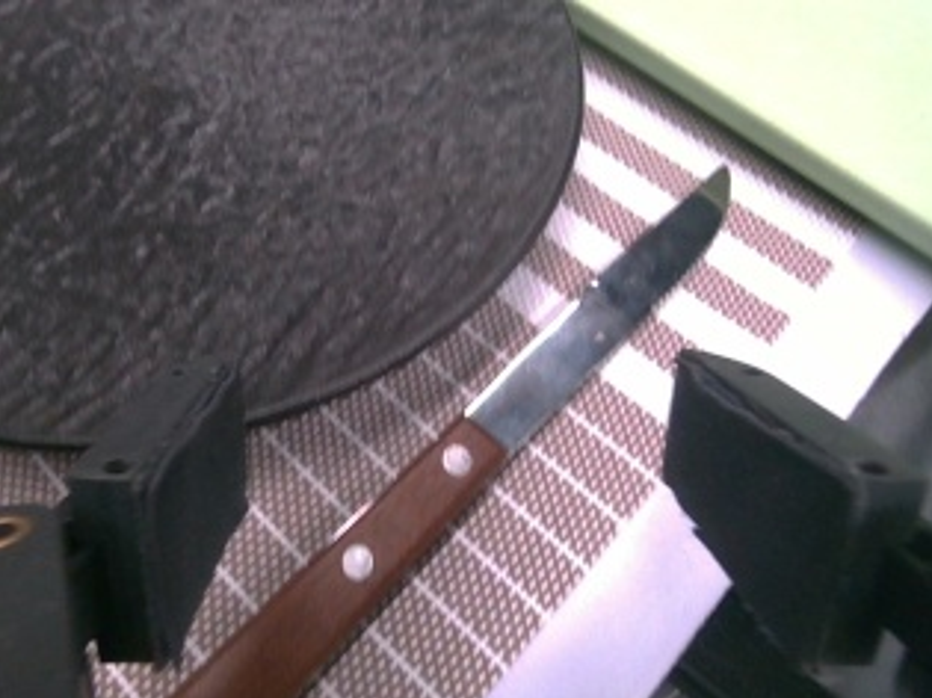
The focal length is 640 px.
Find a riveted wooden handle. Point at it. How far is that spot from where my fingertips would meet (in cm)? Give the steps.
Where the fingertips would meet: pixel (443, 397), depth ≈ 11.4 cm
Riveted wooden handle: pixel (258, 672), depth ≈ 11.5 cm
Forward = object depth - fingertip depth = 11.5 - 11.4 = 0.1 cm
Right of the fingertips ≈ -3.3 cm
Down from the fingertips ≈ 5.0 cm
Distance = sqrt(forward^2 + right^2 + down^2) = sqrt(0.1^2 + (-3.3)^2 + 5.0^2) = 6.0 cm
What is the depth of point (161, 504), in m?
0.07
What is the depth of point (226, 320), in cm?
13.6
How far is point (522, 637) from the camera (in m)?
0.12
